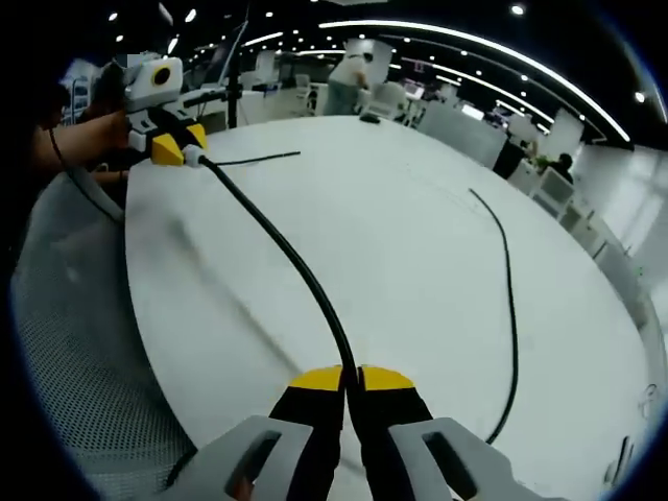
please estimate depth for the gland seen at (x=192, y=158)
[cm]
about 15.5 cm

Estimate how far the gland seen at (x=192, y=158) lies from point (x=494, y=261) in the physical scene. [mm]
about 425 mm

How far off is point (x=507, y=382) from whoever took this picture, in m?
about 0.159 m

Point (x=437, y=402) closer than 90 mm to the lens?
no

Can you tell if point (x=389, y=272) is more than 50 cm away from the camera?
no

